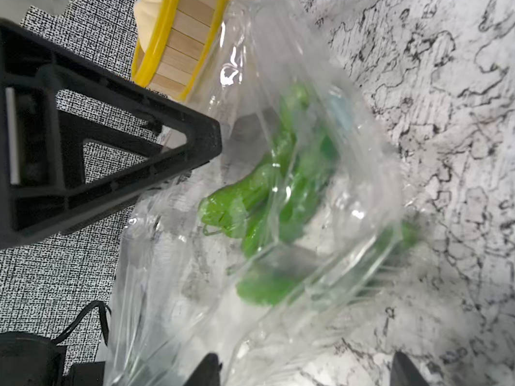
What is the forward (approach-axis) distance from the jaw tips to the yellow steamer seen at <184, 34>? approximately 0.323 meters
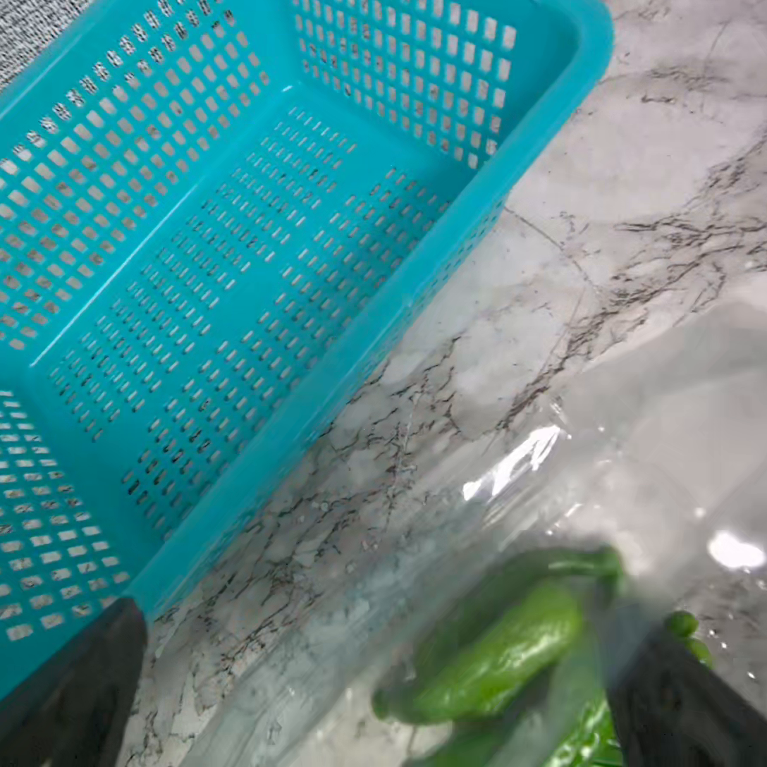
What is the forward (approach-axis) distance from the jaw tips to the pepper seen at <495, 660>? approximately 0.052 meters
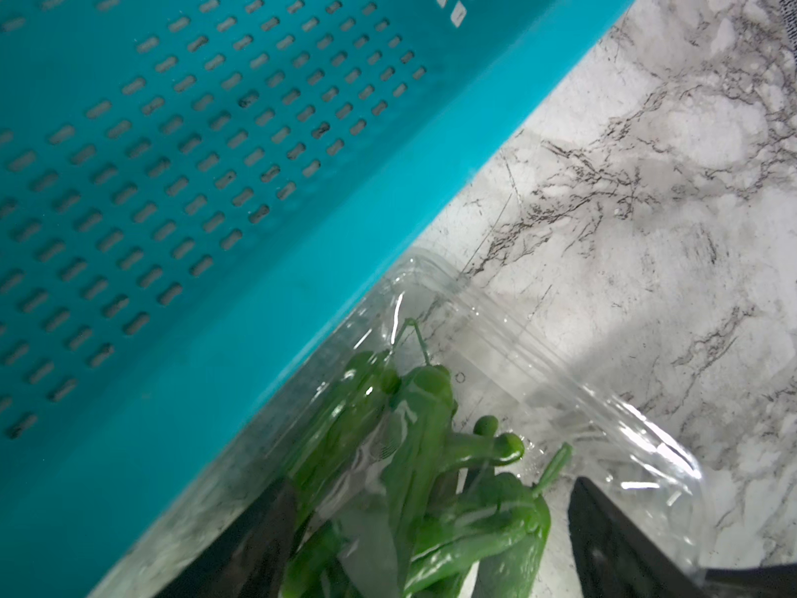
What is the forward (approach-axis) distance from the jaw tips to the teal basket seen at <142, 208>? approximately 0.063 meters
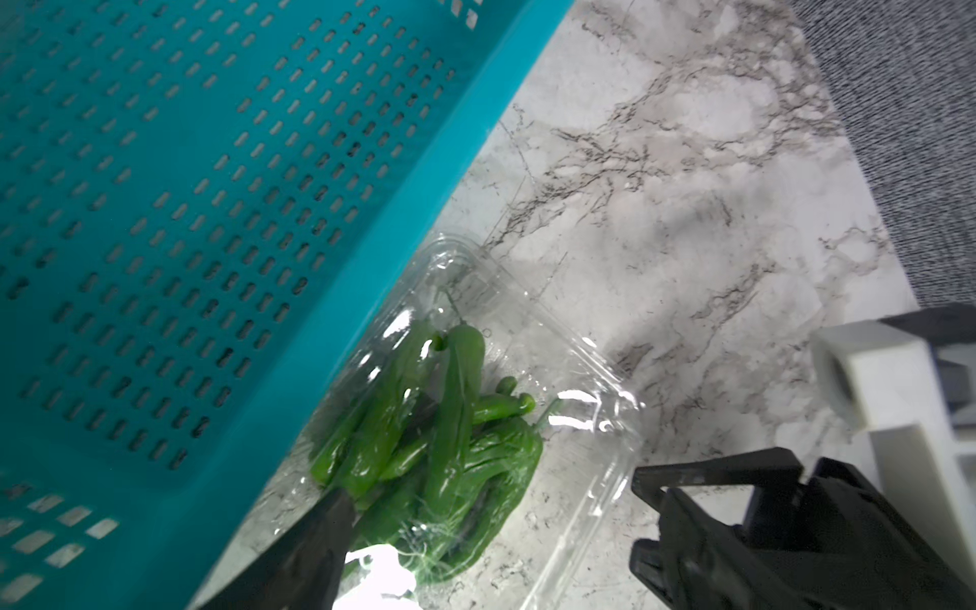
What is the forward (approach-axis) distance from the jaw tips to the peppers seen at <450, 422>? approximately 0.048 meters
